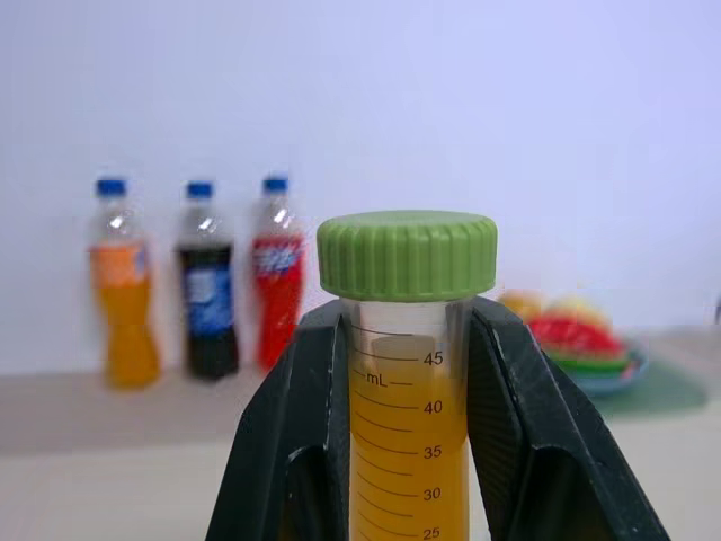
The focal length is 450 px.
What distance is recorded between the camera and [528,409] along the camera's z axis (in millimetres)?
62

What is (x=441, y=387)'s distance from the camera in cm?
8.4

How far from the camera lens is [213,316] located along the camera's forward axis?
0.53 m

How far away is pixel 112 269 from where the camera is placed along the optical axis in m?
0.49

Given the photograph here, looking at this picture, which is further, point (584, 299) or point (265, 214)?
point (584, 299)

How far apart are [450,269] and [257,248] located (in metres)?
0.48

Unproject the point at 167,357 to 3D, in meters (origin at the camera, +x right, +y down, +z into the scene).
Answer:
(-0.251, 0.111, 0.578)

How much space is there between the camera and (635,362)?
21.06 inches

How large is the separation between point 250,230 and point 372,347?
493 millimetres

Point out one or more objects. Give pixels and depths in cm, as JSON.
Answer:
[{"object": "yellow-orange tube", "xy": [407, 372], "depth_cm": 8.3}]

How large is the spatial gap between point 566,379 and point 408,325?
2.7 centimetres

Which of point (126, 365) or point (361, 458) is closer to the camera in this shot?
point (361, 458)

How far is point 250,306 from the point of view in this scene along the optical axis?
577 mm

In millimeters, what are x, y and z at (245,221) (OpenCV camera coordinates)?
(-143, -62, 551)

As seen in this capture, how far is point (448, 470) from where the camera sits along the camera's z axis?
90mm

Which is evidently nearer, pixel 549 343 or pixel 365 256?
pixel 365 256

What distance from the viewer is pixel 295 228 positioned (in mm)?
548
